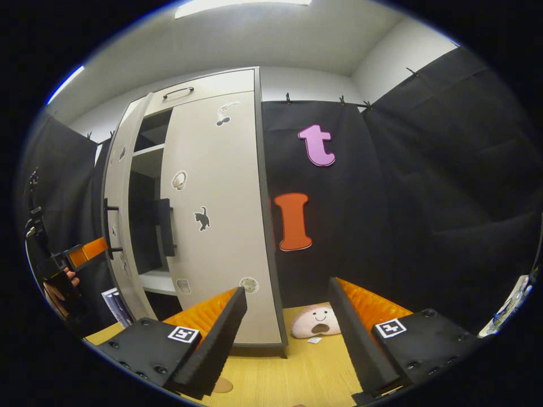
Roughly how far is the spot at pixel (327, 177) from the spot at pixel (325, 193) in the actual scene? Roughly is fine.
=> ~0.10 meters.
Need to know if the spot at pixel (143, 191) is further from the camera than the spot at pixel (190, 282).
=> Yes.
Give me the depth of the spot at pixel (412, 113). Roughly is fine.
=> ~0.65 meters.
Let me know whether the spot at pixel (416, 125) is farther from the camera than 0.46 meters.
=> Yes.
How much is the distance from the spot at pixel (143, 191) to the spot at pixel (297, 89)? Roughly is fine.
=> ~1.67 meters.
Judging from the image, how far is the spot at pixel (190, 282) from the spot at pixel (416, 125)? Roughly is fine.
=> ~1.21 meters.
